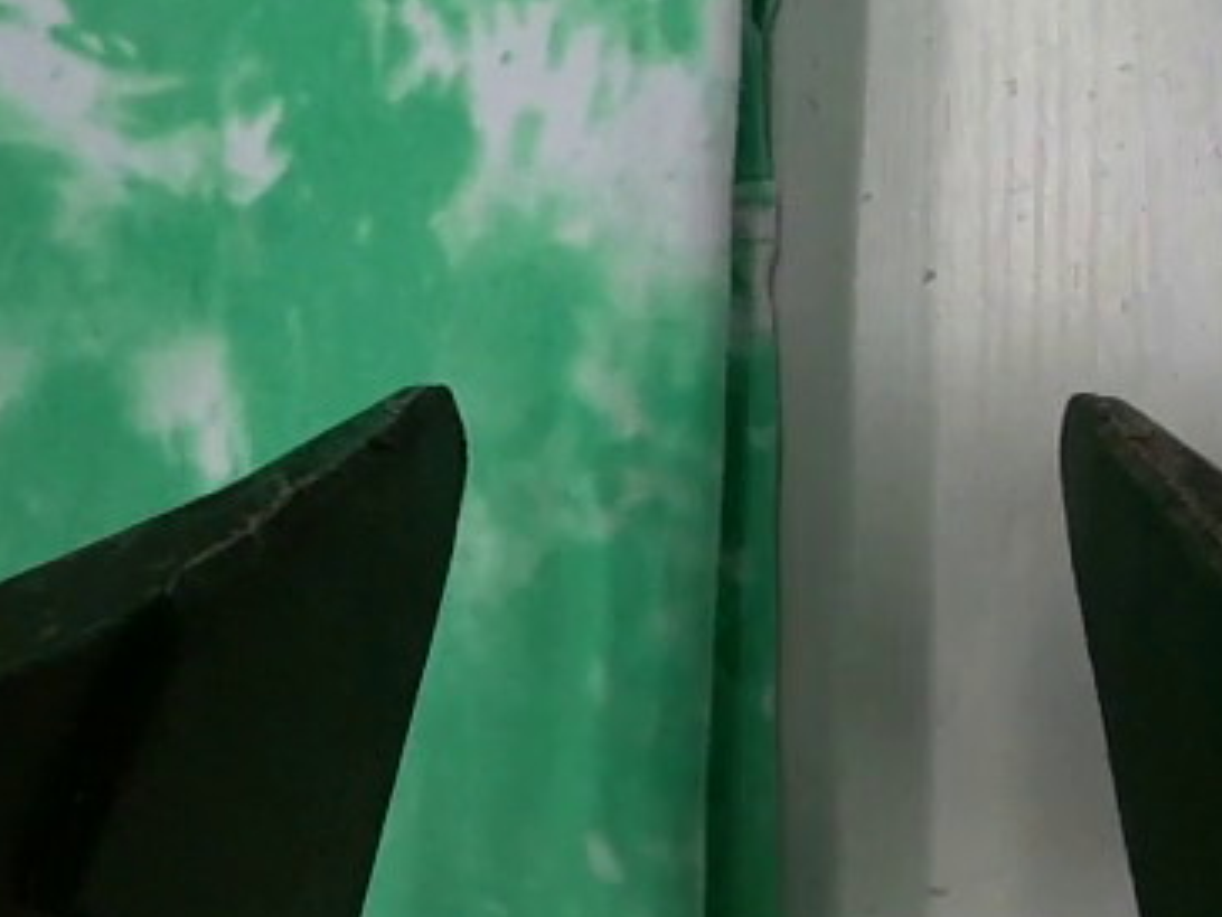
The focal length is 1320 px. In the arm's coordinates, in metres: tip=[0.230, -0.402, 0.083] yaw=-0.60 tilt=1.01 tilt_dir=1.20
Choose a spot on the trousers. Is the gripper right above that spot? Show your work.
Trousers: at (260, 132)
Going straight down, the gripper lands at: (913, 417)
Gap right in the picture: about -0.097 m
Gap up in the picture: about 0.045 m
Picture right, in the arm's axes = (cos(yaw), sin(yaw)) = (cos(-0.60), sin(-0.60)) = (0.825, -0.565)
Picture up, in the arm's axes = (-sin(yaw), cos(yaw)) = (0.565, 0.825)
Move = gap right * picture right + gap up * picture up = -0.097 * (0.825, -0.565) + 0.045 * (0.565, 0.825) = (-0.055, 0.092) m
New position = tip + move = (0.230, -0.402) + (-0.055, 0.092) = (0.175, -0.310) m
Distance to move = sqrt((-0.055)^2 + 0.092^2) = 0.107 m
Lined up (within 0.02 m)? 0.107 >= 0.02, so no
